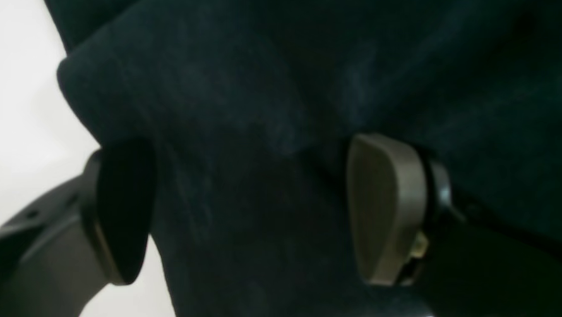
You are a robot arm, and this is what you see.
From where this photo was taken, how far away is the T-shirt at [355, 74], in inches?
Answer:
around 4.0 inches
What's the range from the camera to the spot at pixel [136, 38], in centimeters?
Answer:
around 10.0 centimeters
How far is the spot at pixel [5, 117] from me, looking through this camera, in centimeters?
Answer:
around 13.7 centimeters
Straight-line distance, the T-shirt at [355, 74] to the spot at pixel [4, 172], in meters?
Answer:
around 0.151 meters
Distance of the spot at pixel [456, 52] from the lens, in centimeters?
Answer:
around 10.0 centimeters
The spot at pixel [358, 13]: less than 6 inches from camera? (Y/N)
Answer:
Y
